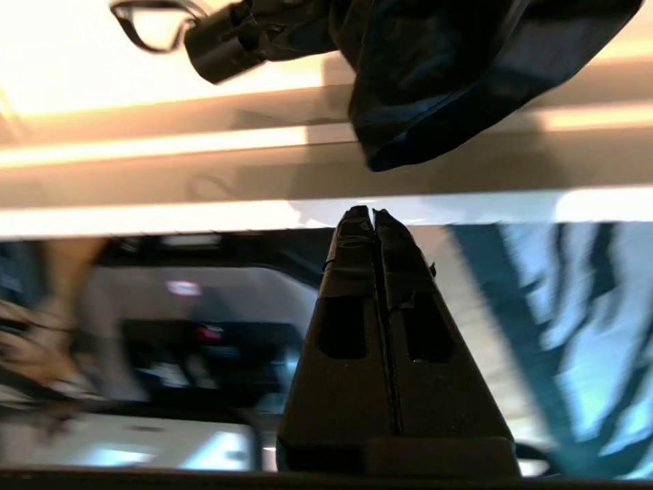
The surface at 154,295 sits 545 mm from the camera.
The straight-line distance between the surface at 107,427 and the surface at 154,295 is 160 mm.
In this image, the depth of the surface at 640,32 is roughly 244 mm.
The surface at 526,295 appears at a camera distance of 783 mm.
